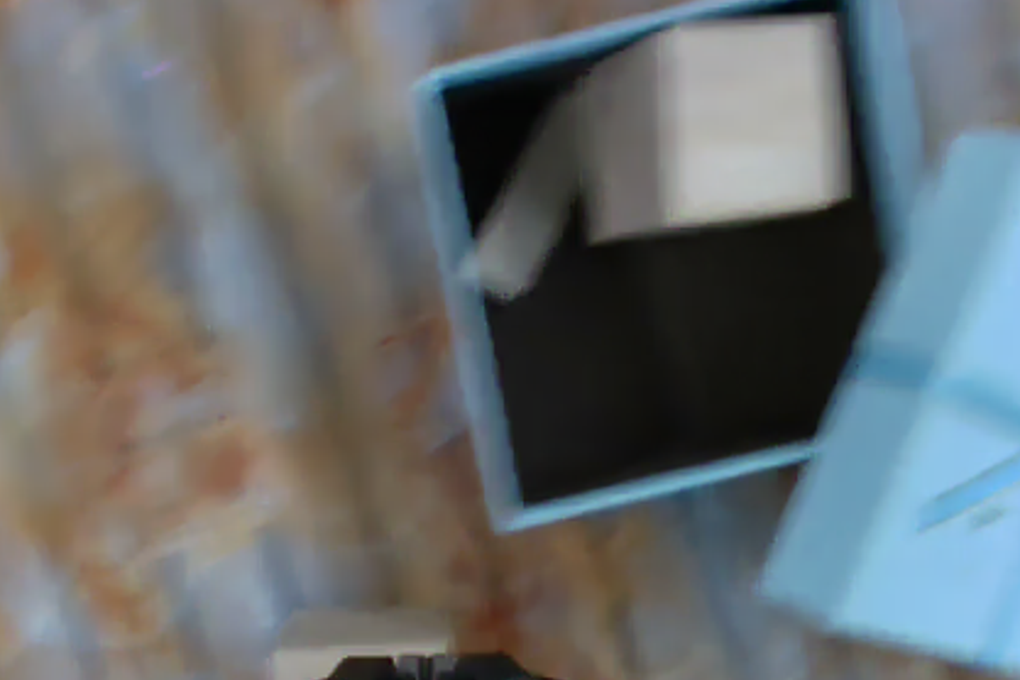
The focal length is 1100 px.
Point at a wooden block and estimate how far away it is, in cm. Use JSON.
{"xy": [715, 133], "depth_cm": 35.6}
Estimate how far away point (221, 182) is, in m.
0.42
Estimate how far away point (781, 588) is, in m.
0.36
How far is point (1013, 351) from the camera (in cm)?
34.3
